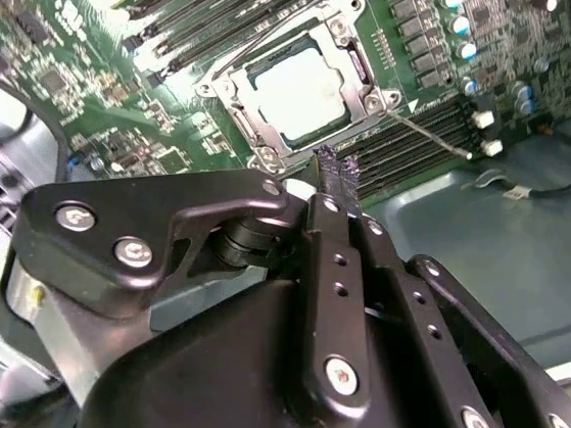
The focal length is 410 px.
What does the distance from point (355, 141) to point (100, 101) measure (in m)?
0.15

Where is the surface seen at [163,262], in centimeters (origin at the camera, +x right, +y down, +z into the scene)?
(-2.2, 0.9, 7.4)

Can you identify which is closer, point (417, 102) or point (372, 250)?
point (372, 250)

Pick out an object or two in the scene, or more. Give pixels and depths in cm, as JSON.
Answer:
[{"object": "cpu cover", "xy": [358, 58], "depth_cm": 21.8}]

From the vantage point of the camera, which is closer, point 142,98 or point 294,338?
point 294,338

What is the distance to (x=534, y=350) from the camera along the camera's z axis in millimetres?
152

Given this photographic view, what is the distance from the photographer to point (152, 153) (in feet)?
0.84

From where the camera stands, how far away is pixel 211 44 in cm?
21.6

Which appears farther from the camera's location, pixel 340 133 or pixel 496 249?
pixel 340 133

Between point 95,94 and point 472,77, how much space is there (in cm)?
21.7

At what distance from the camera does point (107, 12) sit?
0.21 metres

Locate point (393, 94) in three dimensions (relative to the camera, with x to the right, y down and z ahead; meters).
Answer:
(0.063, -0.070, 0.233)

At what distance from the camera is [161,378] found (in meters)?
0.06

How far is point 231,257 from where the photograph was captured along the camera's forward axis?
108mm

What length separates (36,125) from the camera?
10.22 inches

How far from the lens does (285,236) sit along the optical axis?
0.11m

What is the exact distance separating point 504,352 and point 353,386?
4.9 centimetres

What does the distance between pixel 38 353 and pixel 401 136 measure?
0.21 meters
